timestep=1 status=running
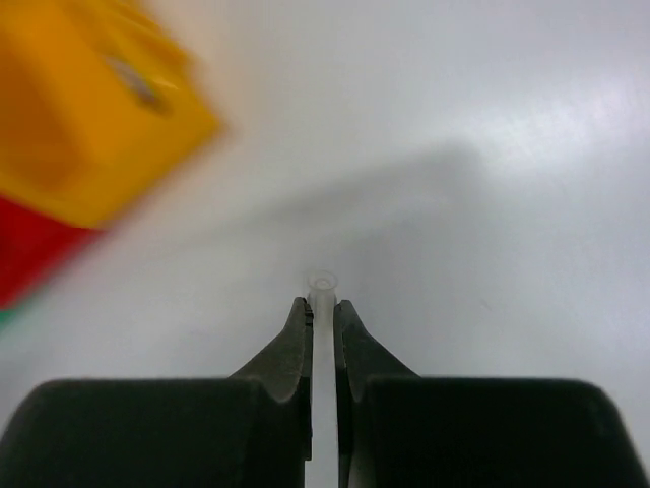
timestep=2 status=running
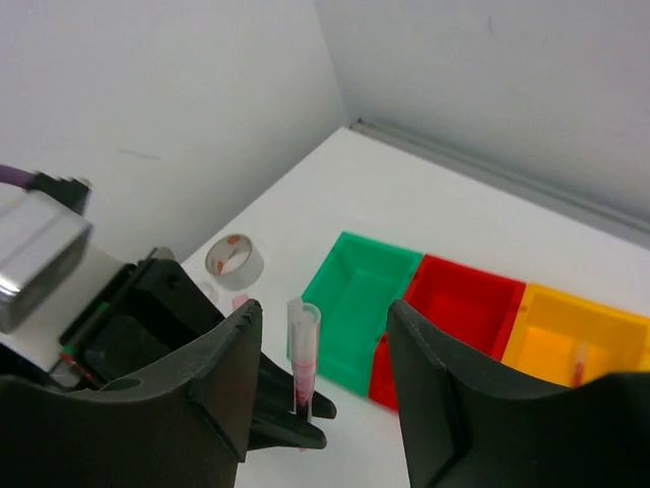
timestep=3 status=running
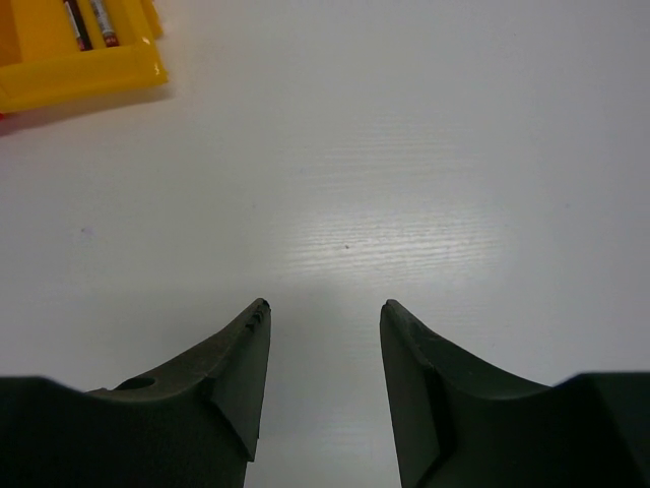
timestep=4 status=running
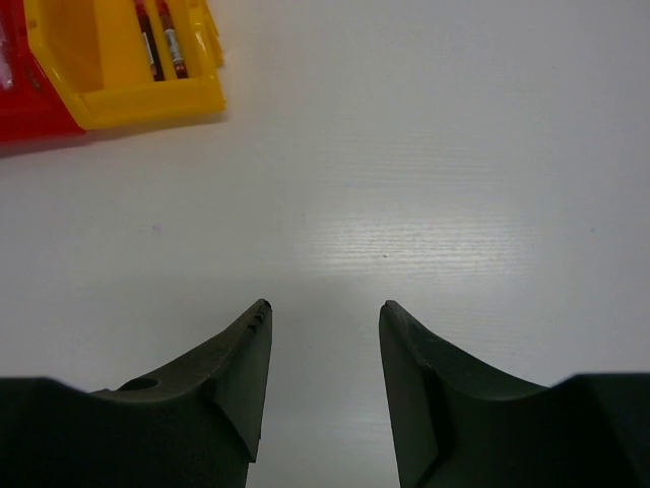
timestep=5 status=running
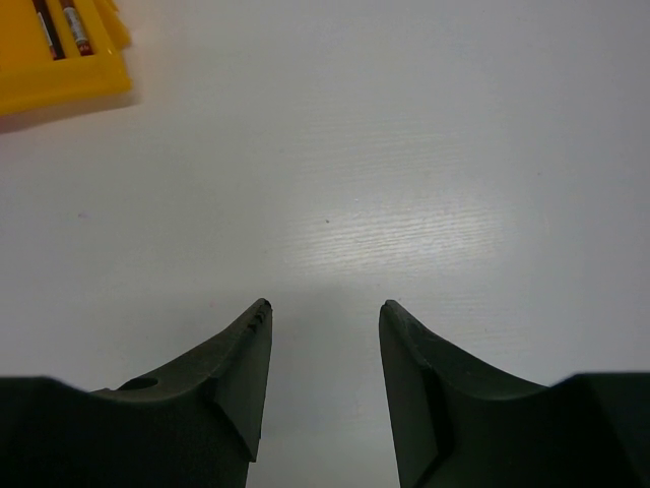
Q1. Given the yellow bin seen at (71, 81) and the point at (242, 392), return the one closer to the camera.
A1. the point at (242, 392)

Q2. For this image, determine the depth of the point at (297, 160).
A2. 32.3 centimetres

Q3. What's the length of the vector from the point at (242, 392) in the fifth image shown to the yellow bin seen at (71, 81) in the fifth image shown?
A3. 30.5 centimetres

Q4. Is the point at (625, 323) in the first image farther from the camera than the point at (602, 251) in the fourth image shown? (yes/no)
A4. no

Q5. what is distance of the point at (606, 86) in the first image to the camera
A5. 18.7 centimetres

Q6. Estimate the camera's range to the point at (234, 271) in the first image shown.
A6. 25.7 centimetres

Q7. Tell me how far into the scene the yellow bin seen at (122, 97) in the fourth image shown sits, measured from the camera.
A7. 30.3 centimetres

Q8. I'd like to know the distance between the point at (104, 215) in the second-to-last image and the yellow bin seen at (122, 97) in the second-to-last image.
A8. 10.0 centimetres

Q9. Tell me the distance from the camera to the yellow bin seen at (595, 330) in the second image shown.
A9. 41.6 centimetres

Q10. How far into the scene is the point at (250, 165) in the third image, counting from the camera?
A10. 30.6 centimetres

